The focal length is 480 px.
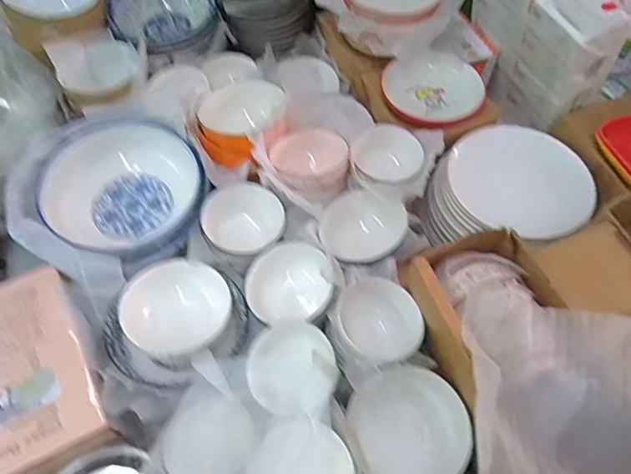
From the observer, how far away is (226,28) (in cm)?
95.8

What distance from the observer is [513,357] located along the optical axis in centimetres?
51.7

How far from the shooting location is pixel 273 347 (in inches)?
23.48

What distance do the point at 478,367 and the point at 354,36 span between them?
0.631 meters

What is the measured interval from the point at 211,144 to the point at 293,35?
35.2 centimetres

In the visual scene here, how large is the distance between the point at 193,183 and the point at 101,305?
0.255 m

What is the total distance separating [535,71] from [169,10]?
0.714 m

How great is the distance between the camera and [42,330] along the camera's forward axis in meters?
0.623

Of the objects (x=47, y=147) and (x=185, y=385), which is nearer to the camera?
(x=185, y=385)

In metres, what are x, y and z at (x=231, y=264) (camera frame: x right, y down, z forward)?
(-0.123, 0.041, 0.701)

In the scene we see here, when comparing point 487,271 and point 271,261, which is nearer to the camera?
point 487,271

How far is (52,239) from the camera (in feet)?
2.225

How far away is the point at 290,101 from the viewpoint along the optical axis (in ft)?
2.467

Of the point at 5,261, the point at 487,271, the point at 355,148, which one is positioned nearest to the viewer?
the point at 487,271

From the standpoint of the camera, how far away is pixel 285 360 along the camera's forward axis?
588 millimetres

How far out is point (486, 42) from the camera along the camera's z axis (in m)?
0.960

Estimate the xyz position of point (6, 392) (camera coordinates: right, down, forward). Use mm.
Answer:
(-378, 190, 583)

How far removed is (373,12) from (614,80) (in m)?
0.495

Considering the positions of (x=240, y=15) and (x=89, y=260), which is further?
(x=240, y=15)

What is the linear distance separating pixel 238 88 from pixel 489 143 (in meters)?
0.437

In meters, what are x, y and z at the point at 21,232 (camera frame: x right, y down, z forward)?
(-0.420, -0.007, 0.680)

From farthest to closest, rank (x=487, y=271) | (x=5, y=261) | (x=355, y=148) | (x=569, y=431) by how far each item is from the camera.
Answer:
(x=5, y=261) > (x=355, y=148) > (x=487, y=271) > (x=569, y=431)

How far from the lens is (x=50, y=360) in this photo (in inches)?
23.84
